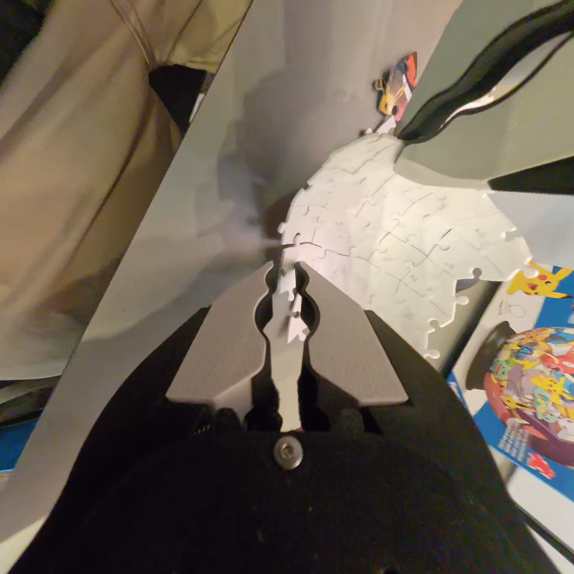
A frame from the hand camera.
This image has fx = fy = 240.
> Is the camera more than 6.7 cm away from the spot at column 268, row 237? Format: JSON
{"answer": true}
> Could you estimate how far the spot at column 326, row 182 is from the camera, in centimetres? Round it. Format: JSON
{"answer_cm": 12}
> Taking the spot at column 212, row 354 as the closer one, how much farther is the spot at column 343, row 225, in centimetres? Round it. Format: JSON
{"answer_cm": 7}
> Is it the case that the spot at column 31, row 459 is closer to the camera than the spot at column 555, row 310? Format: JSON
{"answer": true}
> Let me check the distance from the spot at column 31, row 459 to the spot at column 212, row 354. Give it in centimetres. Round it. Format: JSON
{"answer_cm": 14}
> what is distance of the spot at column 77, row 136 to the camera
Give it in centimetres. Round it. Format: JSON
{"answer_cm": 13}
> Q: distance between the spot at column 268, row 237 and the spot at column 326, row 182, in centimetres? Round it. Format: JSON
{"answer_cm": 5}
